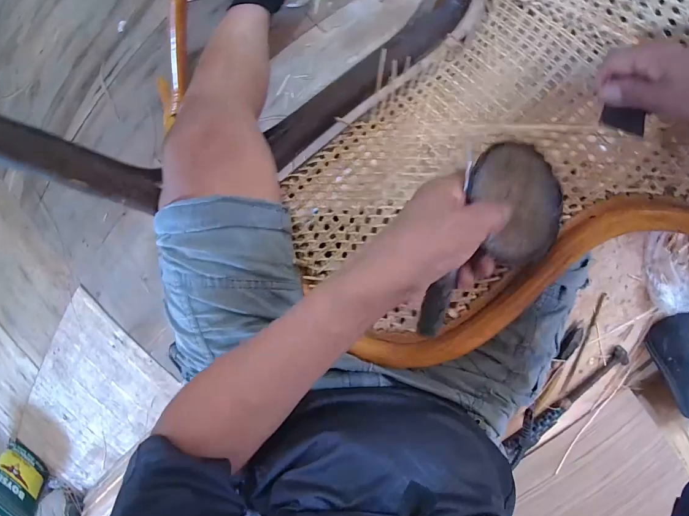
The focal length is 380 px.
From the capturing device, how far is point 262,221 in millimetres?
354

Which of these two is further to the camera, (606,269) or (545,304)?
(606,269)

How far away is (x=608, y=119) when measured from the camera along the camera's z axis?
0.686 ft

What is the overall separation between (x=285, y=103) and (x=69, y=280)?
66.6 cm

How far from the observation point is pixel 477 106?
0.340m

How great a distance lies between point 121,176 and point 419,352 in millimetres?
346

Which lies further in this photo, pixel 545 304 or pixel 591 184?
pixel 545 304

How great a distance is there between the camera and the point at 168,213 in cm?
34.0

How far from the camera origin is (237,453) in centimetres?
24.8

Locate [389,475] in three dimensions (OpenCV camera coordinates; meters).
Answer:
(0.029, 0.156, 0.238)

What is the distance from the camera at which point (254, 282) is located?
0.346m

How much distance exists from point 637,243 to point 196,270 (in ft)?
1.806

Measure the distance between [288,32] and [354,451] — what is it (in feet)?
2.115

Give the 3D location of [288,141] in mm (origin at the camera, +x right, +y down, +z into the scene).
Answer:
(-66, -134, 416)

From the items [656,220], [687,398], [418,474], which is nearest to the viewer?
[418,474]

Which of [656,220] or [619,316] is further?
[619,316]

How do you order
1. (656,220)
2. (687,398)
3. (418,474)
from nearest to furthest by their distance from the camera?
(418,474), (656,220), (687,398)

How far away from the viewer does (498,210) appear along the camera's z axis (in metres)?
0.247

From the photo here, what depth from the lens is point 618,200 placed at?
282 mm

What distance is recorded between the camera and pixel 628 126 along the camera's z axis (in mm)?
203

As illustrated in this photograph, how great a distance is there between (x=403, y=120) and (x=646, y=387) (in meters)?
0.640

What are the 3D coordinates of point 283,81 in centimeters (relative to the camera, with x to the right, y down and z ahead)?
(-11.7, -31.7, 61.9)

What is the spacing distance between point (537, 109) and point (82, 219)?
2.925 ft
